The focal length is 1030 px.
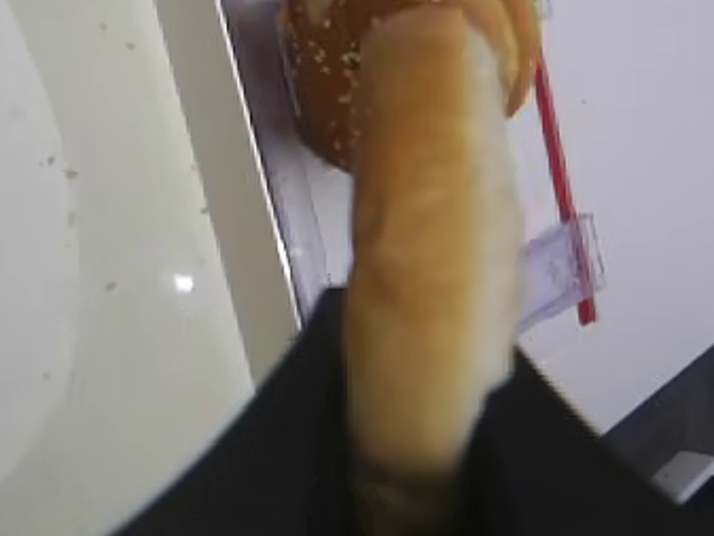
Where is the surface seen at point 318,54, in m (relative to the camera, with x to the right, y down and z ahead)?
(-0.012, -0.067, 0.322)

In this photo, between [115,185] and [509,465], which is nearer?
[509,465]

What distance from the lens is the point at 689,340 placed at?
0.568 meters

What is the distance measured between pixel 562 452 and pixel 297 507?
0.021 meters

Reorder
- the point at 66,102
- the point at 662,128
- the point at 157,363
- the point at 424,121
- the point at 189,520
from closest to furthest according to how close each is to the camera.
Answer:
1. the point at 189,520
2. the point at 424,121
3. the point at 66,102
4. the point at 157,363
5. the point at 662,128

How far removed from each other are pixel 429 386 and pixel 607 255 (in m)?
0.437

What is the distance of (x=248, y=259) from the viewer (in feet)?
1.163

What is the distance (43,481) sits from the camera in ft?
1.067

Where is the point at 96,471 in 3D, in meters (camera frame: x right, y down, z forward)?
(-0.080, 0.061, 0.337)

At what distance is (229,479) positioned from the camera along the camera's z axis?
0.265 ft

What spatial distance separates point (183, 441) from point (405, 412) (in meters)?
0.276

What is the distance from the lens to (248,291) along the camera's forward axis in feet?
1.180

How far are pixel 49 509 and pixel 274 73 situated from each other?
0.489 feet

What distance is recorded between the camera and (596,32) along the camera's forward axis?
19.64 inches

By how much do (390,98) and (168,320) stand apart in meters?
0.256

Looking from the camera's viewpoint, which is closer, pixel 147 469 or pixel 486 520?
pixel 486 520

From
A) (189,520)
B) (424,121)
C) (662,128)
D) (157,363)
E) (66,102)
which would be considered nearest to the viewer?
(189,520)

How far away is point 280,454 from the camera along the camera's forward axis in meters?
0.084

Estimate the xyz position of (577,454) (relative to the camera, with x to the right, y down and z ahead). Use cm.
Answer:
(1.7, 1.4, 8.3)

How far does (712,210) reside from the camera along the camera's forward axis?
0.579m

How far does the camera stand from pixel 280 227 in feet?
1.136

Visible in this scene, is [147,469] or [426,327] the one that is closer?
[426,327]

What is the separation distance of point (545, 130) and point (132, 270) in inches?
8.66
